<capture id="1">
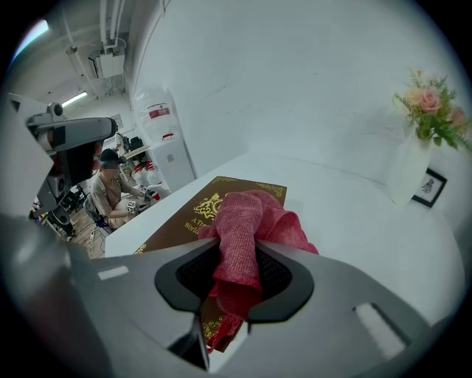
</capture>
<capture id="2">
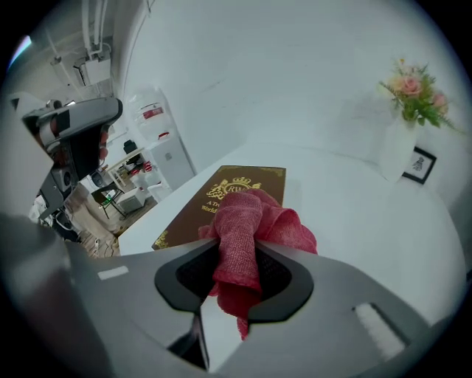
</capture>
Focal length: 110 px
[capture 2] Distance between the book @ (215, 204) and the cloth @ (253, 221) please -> About 0.092 metres, straight-line.
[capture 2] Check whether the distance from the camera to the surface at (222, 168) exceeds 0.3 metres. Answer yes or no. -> No.
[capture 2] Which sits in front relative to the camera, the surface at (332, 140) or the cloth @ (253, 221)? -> The cloth @ (253, 221) is the nearer one.
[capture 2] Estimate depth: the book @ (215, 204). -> Roughly 0.175 metres.
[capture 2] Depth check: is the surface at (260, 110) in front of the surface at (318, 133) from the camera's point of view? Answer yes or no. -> No.
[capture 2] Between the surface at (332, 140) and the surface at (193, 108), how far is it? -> About 0.739 metres apart.
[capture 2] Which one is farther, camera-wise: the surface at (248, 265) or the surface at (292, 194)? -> The surface at (292, 194), by depth.
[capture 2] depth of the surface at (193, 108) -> Close to 0.591 metres.
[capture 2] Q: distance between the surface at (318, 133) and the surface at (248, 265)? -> Somewhere around 0.439 metres.
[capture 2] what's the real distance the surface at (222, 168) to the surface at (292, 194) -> Around 0.166 metres, point to point.
